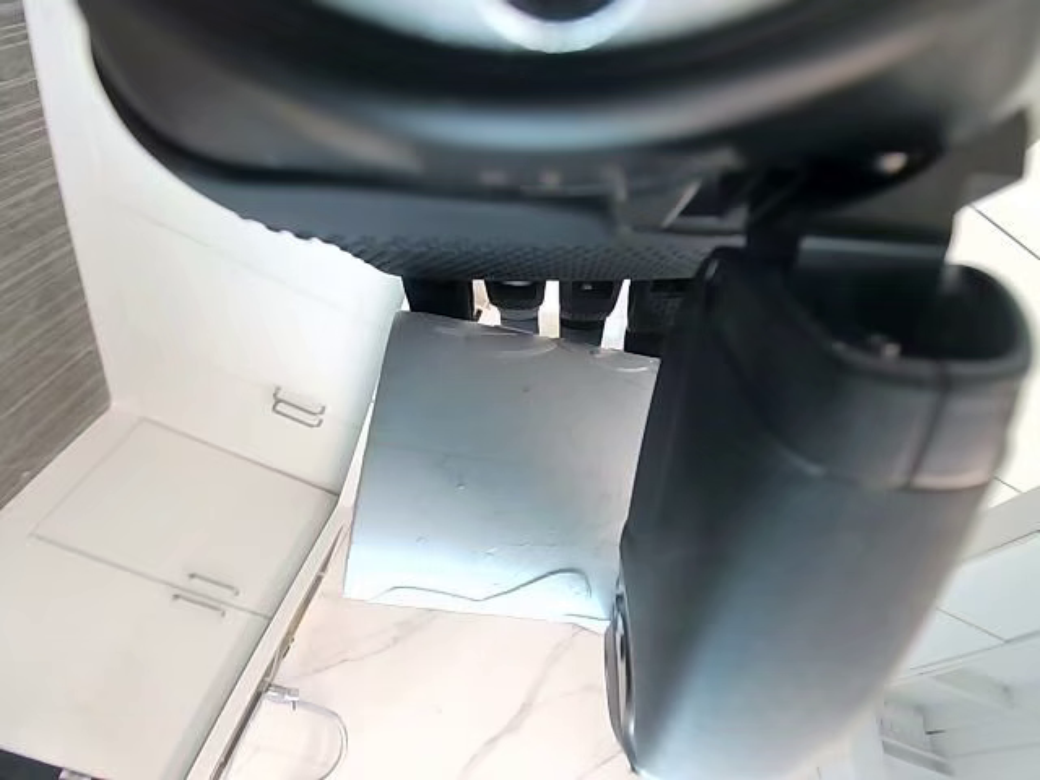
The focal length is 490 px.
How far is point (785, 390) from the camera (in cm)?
4.6
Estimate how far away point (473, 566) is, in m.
0.10
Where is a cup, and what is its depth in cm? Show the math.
Position in the image: (498, 473)
Endpoints: (470, 611), (525, 335)
Size in pixels = √((525 − 470)² + (611 − 335)²) = 281 px
Actual size ≈ 6.2 cm
Distance = focal length × actual size ÷ size in pixels = 490 × 6.2 ÷ 281 = 10.8 cm
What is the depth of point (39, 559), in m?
1.13
